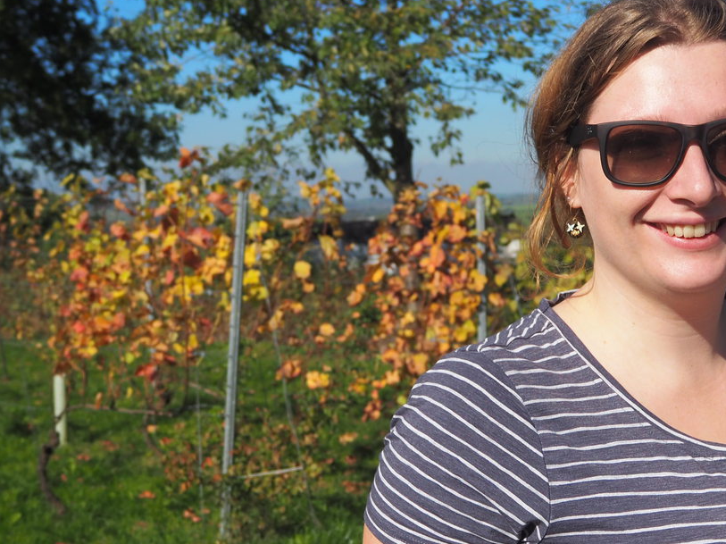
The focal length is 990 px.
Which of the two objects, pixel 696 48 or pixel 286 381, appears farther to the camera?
pixel 286 381

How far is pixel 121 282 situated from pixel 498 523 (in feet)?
16.8

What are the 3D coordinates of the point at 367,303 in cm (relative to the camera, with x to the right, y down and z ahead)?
(4, 20, 633)

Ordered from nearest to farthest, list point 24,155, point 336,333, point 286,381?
1. point 286,381
2. point 336,333
3. point 24,155

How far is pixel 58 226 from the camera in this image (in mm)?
9671

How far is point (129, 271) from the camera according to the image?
5980 millimetres

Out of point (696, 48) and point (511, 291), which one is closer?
point (696, 48)

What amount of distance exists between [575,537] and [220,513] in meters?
4.77

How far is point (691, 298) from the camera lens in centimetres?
132

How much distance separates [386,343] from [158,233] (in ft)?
4.71

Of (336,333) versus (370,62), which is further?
(370,62)

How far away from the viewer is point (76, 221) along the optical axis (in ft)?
22.2

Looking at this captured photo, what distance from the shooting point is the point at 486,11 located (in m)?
10.3

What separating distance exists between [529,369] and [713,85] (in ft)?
1.54

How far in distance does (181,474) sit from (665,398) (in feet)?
16.2

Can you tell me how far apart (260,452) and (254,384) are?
273cm

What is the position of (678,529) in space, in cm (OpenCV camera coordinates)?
(39, 32, 117)

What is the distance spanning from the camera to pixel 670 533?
1.17m

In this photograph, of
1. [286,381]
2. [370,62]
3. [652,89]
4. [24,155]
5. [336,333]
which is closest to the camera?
[652,89]

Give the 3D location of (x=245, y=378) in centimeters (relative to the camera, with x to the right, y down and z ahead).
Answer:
(-97, 89, 841)

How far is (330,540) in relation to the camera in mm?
5222

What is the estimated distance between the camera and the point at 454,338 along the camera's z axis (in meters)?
5.55

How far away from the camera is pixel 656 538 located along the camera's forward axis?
1164 millimetres
